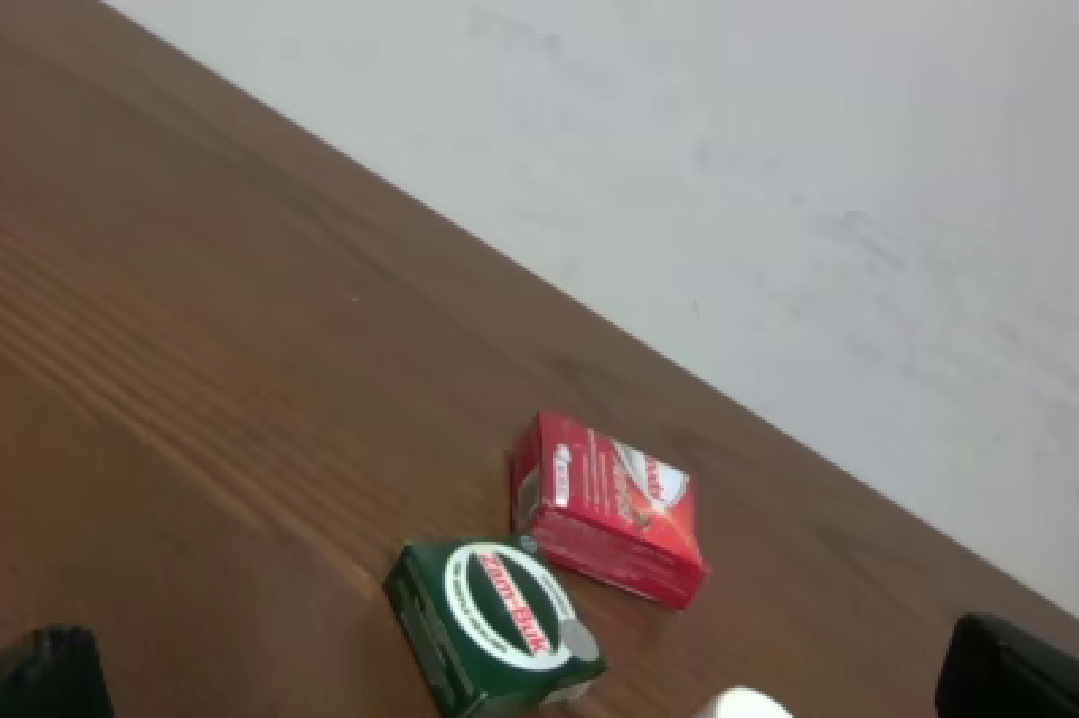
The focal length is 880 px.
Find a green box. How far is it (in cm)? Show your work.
Pixel: (511, 659)
Edge pixels: (458, 544), (532, 709)
Size in the image = √((532 - 458)² + (709 - 544)²) = 181 px
Actual size ≈ 6.3 cm
Depth = focal length · actual size / size in the image = 880 · 6.3 / 181 = 30.6 cm
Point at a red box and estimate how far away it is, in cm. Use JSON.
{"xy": [600, 499], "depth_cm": 38.4}
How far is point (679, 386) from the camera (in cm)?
60.8
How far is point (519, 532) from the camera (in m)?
0.39
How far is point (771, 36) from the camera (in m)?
0.54
